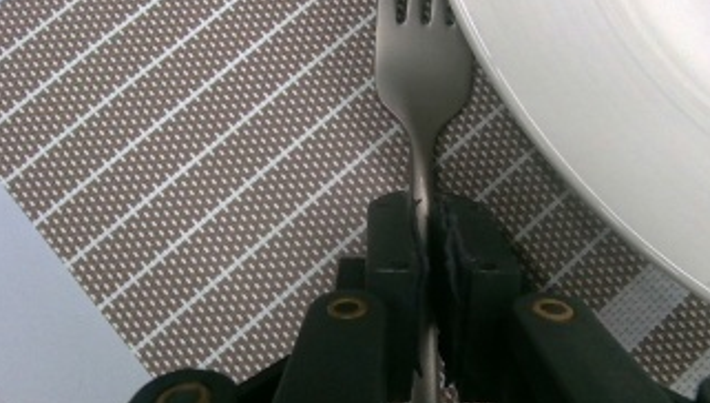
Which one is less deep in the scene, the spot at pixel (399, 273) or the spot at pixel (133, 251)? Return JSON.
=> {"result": "spot at pixel (399, 273)"}
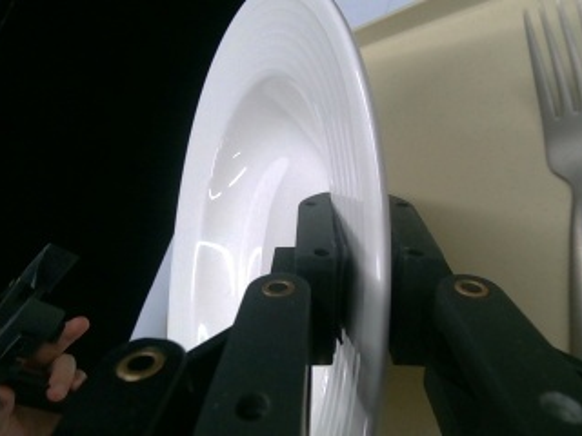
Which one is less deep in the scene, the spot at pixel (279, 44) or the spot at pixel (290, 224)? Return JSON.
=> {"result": "spot at pixel (279, 44)"}
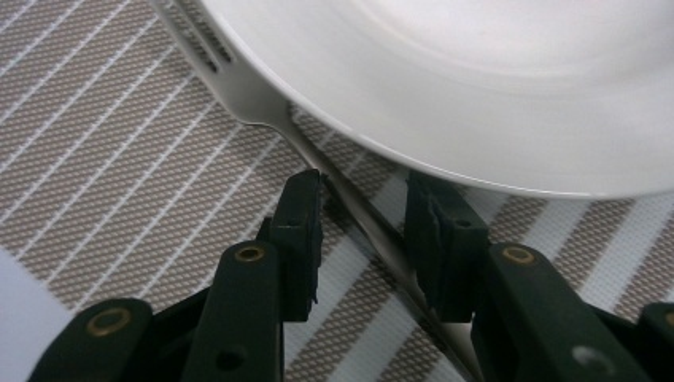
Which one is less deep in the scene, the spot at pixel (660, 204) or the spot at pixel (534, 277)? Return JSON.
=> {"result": "spot at pixel (534, 277)"}
